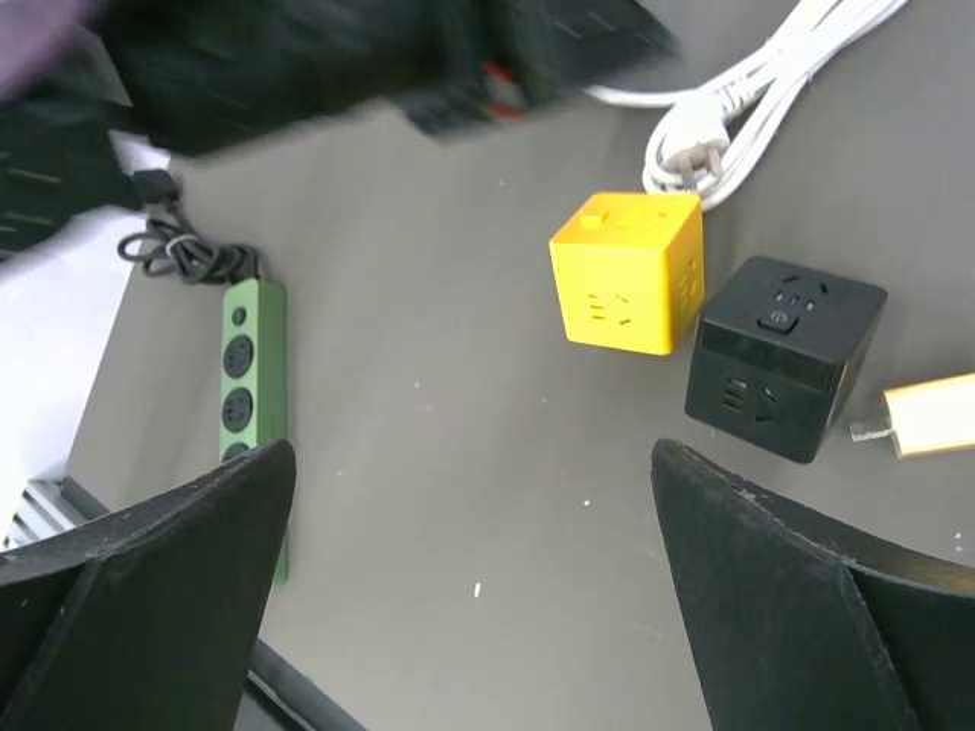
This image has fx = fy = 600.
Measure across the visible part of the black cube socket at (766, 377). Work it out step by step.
Physical size ≈ 7.9 cm
Opposite edges: (744, 439), (807, 269)
Size in the image = √((807 - 744)² + (439 - 269)²) = 181 px
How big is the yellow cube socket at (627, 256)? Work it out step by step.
Physical size ≈ 8.0 cm
Opposite edges: (627, 194), (627, 349)
Size in the image = 349 - 194 = 155 px
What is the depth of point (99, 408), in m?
0.652
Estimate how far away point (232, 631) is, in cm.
11.1
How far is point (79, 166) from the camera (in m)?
0.185
